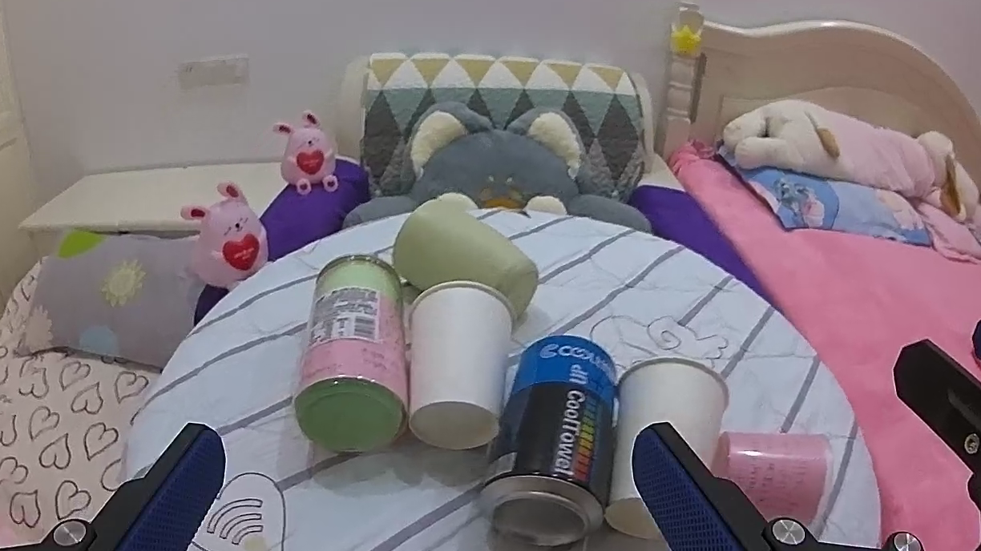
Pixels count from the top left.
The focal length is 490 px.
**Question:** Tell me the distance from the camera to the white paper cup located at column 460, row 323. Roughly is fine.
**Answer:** 289 mm

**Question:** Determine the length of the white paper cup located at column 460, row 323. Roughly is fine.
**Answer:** 101 mm

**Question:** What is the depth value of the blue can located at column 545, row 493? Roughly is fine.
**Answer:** 200 mm

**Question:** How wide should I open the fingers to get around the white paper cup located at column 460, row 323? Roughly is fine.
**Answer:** 55 mm

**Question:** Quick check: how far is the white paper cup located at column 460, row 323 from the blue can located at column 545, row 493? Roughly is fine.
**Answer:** 118 mm

